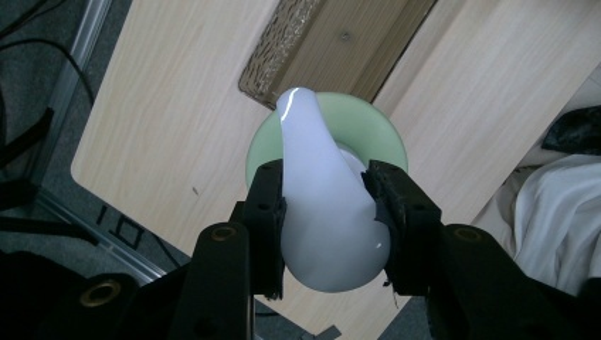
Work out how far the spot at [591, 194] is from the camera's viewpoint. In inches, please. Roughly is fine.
about 16 in
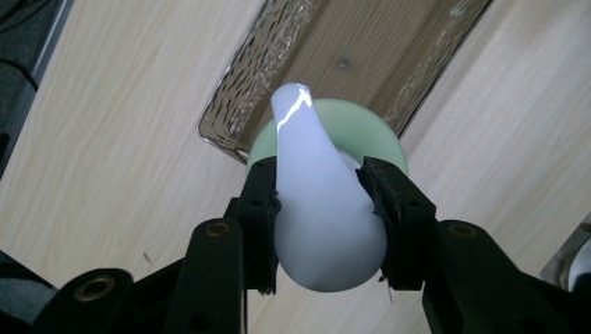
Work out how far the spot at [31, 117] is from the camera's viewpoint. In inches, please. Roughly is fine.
about 15 in
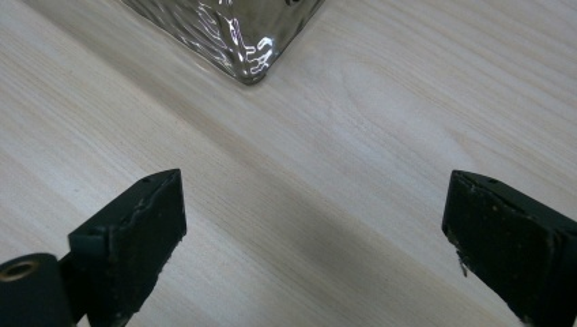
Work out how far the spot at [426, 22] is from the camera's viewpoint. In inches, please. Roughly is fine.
about 7 in
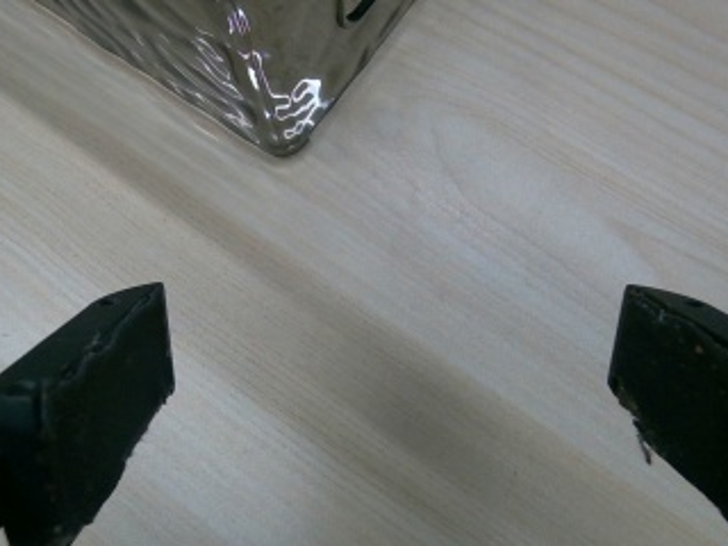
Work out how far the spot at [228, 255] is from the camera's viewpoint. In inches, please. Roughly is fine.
about 6 in
